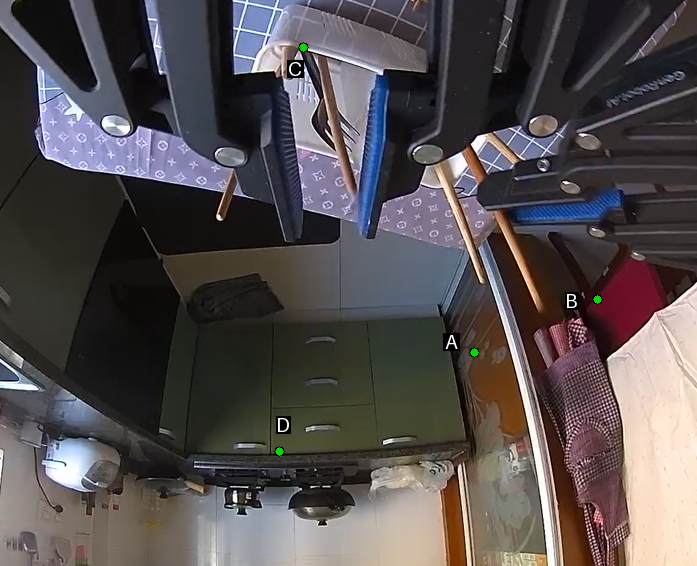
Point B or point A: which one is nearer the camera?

point B

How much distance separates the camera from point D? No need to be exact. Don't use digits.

one hundred forty-seven centimetres

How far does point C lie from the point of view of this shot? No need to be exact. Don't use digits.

seventeen centimetres

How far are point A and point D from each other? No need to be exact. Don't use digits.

ninety-five centimetres

